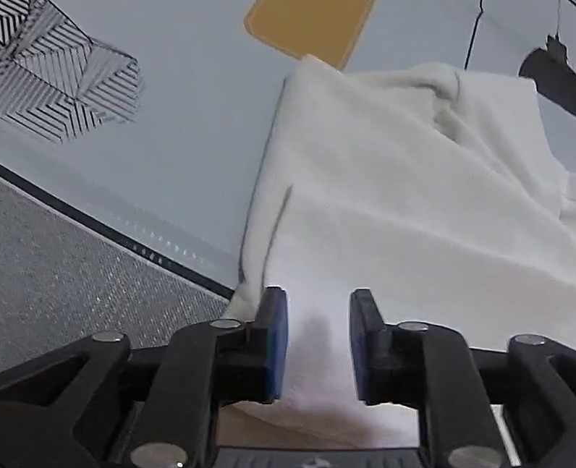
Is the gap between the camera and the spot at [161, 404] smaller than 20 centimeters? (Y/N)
Y
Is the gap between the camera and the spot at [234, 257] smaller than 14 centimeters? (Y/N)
N
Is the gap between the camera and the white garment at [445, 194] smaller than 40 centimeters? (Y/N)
Y
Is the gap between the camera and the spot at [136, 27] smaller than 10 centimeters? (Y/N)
N
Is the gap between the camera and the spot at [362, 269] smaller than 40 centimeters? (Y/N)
Y
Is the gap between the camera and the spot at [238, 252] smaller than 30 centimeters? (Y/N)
Y
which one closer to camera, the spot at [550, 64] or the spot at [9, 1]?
The spot at [9, 1]
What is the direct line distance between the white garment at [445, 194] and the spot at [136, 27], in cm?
17.8 centimeters
